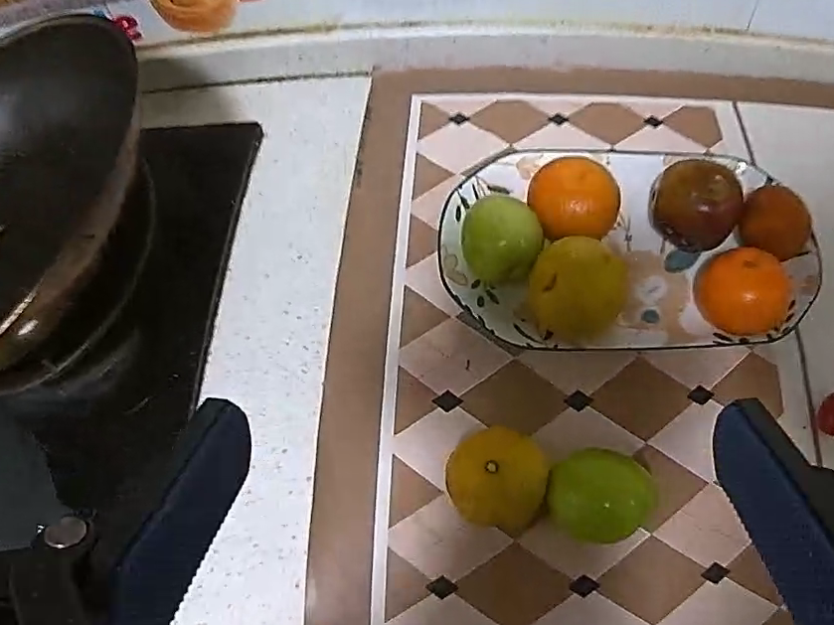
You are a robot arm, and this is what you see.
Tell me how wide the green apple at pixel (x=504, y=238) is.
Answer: Around 52mm
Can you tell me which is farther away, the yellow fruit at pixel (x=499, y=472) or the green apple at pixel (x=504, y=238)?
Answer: The green apple
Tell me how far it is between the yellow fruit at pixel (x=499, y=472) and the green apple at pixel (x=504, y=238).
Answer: Around 146mm
